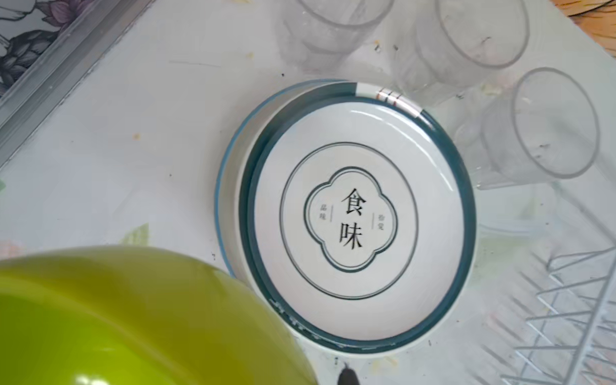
Q1. Which sits further from the lens, the spot at pixel x=264, y=262 or the spot at pixel x=490, y=380?
A1. The spot at pixel x=490, y=380

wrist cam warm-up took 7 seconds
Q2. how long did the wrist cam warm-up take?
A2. It took 7 seconds.

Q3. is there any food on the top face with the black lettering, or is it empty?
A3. It's empty, with no food on it.

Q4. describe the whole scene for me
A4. A stack of round plates sits on a pale tabletop, with clear tumblers next to it. A shiny green rounded object fills the lower left, and part of a white wire rack shows at the right. There's a grey item with botanical drawings in the top left corner.

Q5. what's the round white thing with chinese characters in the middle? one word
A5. Plate

